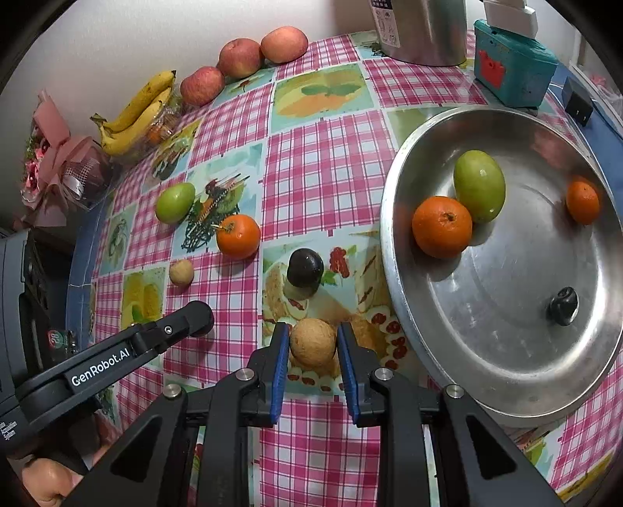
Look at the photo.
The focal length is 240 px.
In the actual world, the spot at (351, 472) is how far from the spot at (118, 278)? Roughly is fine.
15 inches
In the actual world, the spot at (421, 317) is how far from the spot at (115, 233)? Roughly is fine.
18 inches
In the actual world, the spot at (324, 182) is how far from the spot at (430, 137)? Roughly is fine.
4 inches
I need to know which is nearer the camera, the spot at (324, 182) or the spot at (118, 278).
The spot at (324, 182)
